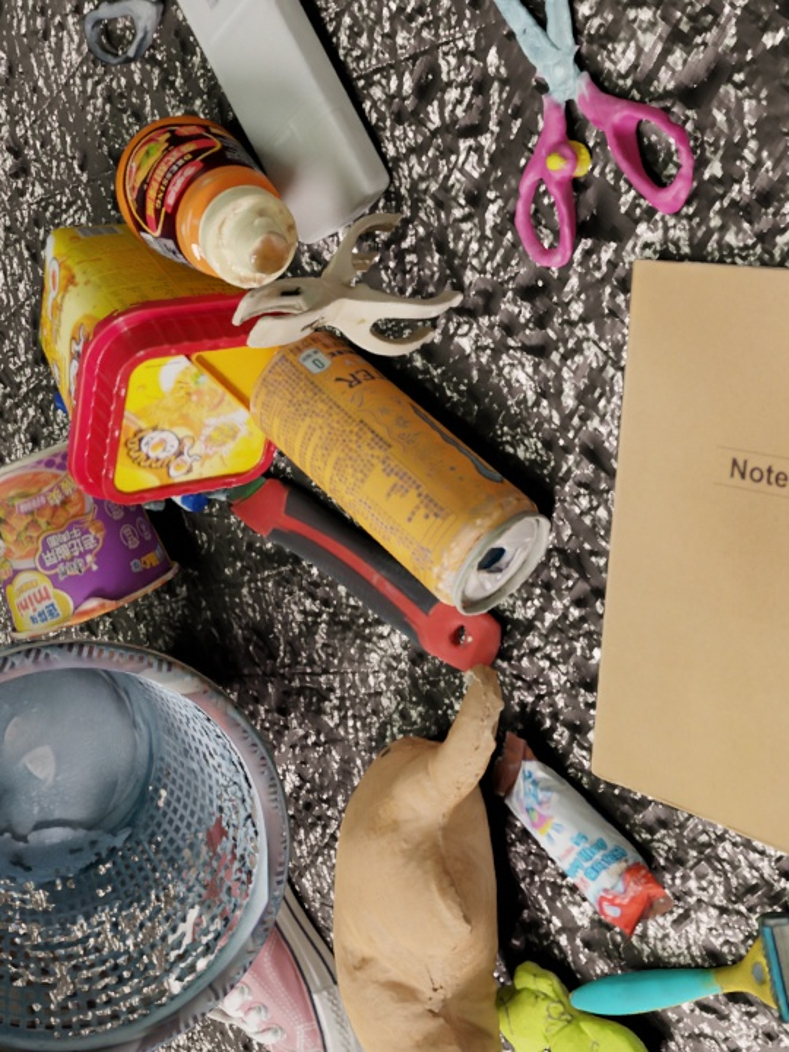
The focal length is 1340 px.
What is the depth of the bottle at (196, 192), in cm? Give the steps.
Edges: (136, 133), (280, 276)
True size ≈ 9.2 cm
Size in pixels = √((280 - 136)² + (276 - 133)²) = 203 px
Distance from the camera = focal length · true size / size in pixels = 1340 · 9.2 / 203 = 60.7 cm
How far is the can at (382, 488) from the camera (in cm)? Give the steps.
Edges: (262, 350), (520, 583)
True size ≈ 15.6 cm
Size in pixels = √((520 - 262)² + (583 - 350)²) = 348 px
Distance from the camera = focal length · true size / size in pixels = 1340 · 15.6 / 348 = 60.1 cm
